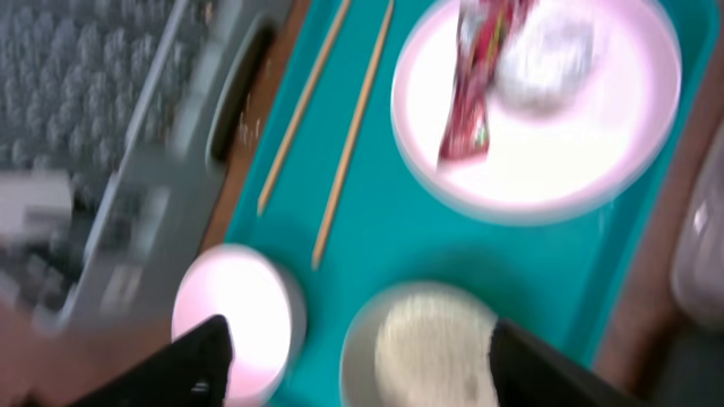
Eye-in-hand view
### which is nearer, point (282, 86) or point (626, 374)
point (626, 374)

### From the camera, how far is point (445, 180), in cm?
approx. 27.3 centimetres

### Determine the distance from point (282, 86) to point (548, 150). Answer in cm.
approx. 23.5 centimetres

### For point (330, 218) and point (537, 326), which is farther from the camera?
point (330, 218)

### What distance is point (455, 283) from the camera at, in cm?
approx. 27.8 centimetres

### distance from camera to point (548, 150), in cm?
approx. 25.8 centimetres

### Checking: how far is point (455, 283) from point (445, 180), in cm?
approx. 7.8 centimetres

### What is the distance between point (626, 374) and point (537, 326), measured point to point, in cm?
approx. 5.7 centimetres

